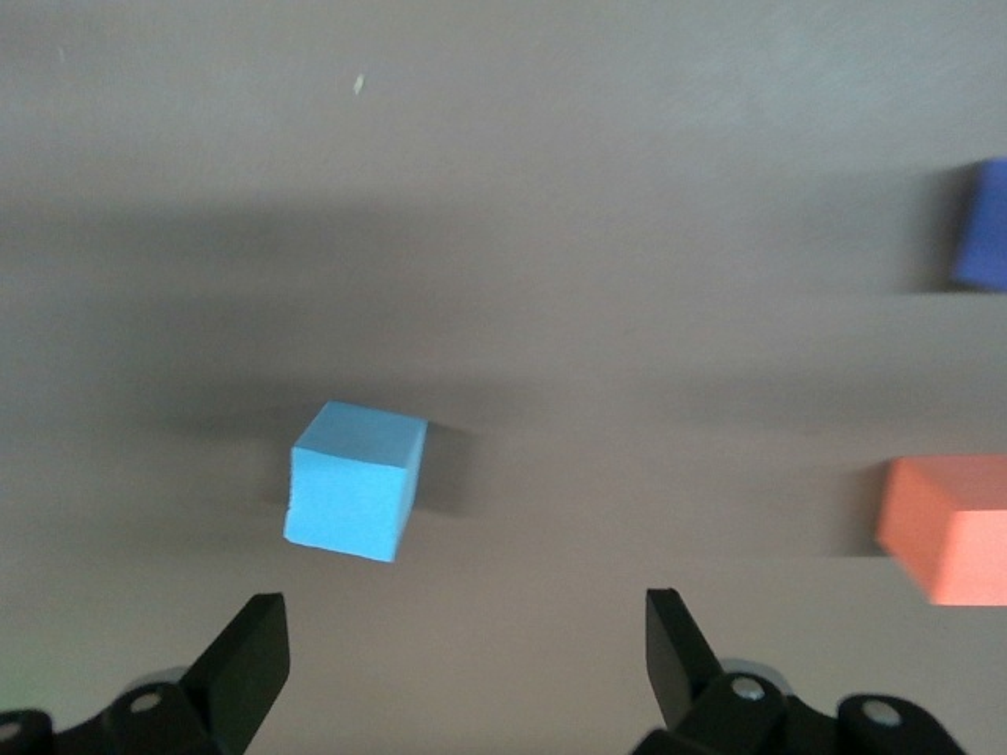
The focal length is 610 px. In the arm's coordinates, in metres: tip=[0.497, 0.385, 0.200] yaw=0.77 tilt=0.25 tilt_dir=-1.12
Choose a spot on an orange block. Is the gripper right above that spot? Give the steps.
Orange block: at (941, 526)
Going straight down, the gripper lands at: (512, 362)
Gap right in the picture ≈ 0.230 m
Gap up in the picture ≈ -0.071 m
Picture right, in the arm's axes = (cos(yaw), sin(yaw)) = (cos(0.77), sin(0.77)) = (0.718, 0.696)
Picture up, in the arm's axes = (-sin(yaw), cos(yaw)) = (-0.696, 0.718)
Move = gap right · picture right + gap up · picture up = 0.230 · (0.718, 0.696) + (-0.071) · (-0.696, 0.718) = (0.215, 0.109) m
Target = tip + move = (0.497, 0.385) + (0.215, 0.109) = (0.712, 0.494) m
Distance to move = √(0.215² + 0.109²) = 0.241 m
Lined up (within 0.02 m)? 0.241 ≥ 0.02, so no
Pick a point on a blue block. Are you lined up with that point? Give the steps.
Blue block: at (354, 460)
Going straight down, the gripper lands at: (512, 362)
Gap right in the picture ≈ -0.076 m
Gap up in the picture ≈ -0.031 m
Picture right, in the arm's axes = (cos(yaw), sin(yaw)) = (cos(0.77), sin(0.77)) = (0.718, 0.696)
Picture up, in the arm's axes = (-sin(yaw), cos(yaw)) = (-0.696, 0.718)
Move = gap right · picture right + gap up · picture up = -0.076 · (0.718, 0.696) + (-0.031) · (-0.696, 0.718) = (-0.033, -0.075) m
Target = tip + move = (0.497, 0.385) + (-0.033, -0.075) = (0.464, 0.310) m
Distance to move = √((-0.033)² + (-0.075)²) = 0.082 m
Lined up (within 0.02 m)? 0.082 ≥ 0.02, so no
